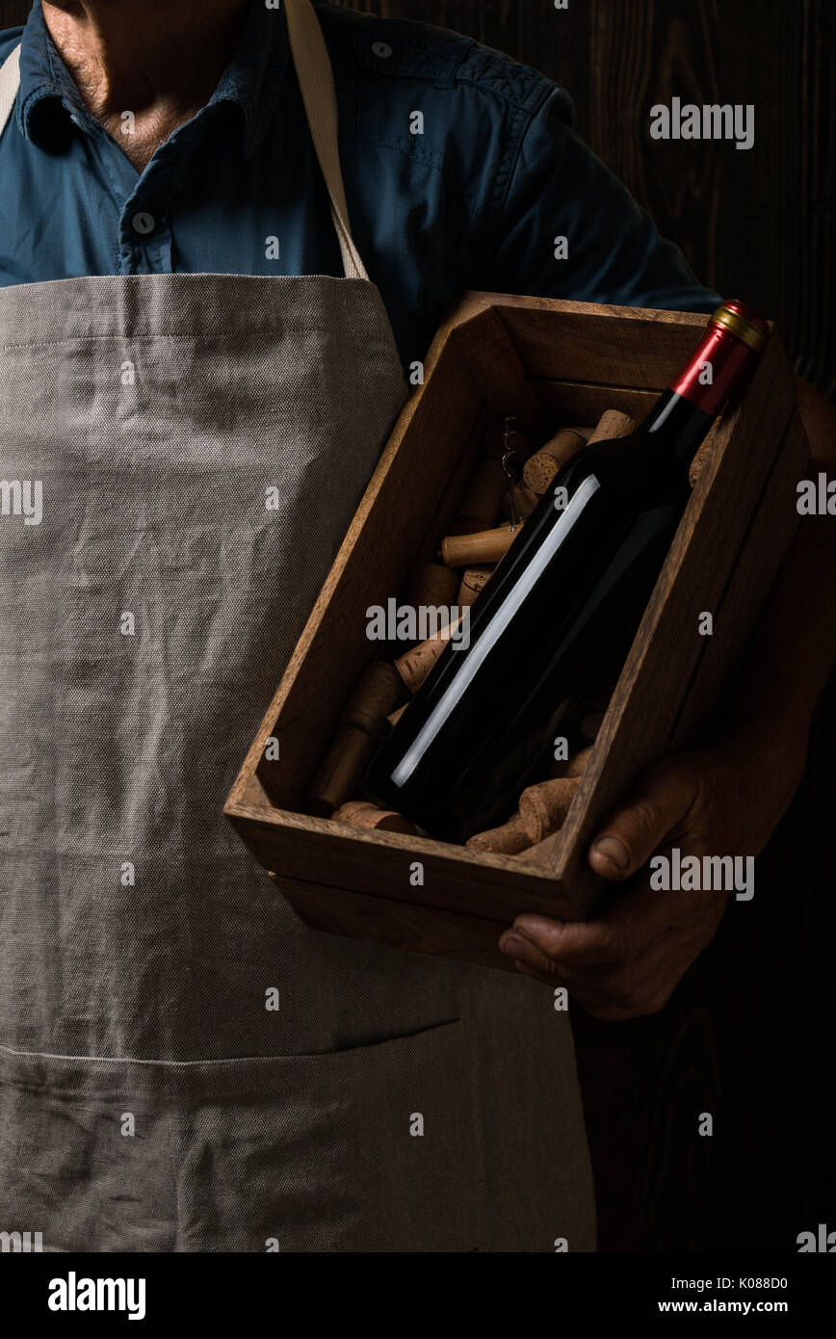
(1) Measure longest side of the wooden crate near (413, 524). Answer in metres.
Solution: 0.354 m
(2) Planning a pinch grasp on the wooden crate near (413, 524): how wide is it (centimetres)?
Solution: 20.2 cm
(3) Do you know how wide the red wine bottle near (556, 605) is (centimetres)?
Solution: 7.3 cm
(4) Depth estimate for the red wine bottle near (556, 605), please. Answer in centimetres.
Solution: 81.2 cm
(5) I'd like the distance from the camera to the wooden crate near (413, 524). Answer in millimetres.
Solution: 910 mm
